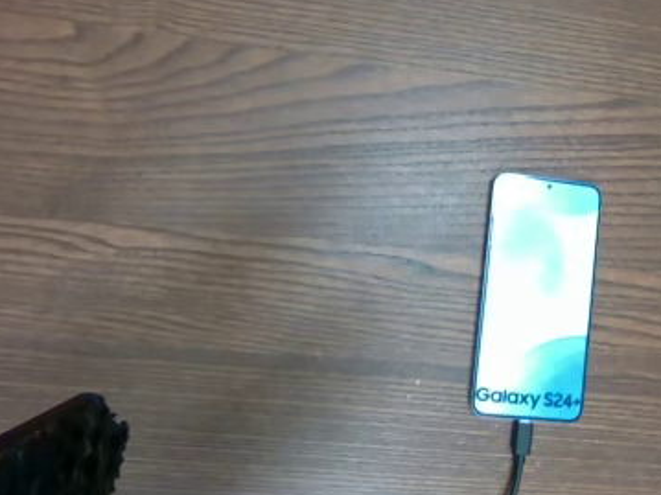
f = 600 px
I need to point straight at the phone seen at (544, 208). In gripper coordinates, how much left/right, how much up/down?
right 0.091 m, down 0.098 m
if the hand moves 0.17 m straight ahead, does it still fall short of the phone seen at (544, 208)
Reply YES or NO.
YES
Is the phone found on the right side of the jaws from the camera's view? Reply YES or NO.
YES
